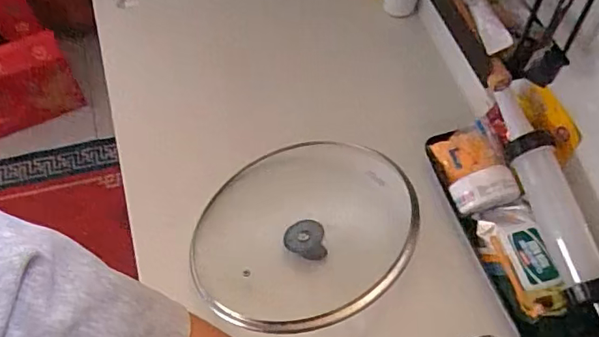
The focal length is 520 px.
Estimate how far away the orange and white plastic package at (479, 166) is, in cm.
76.6
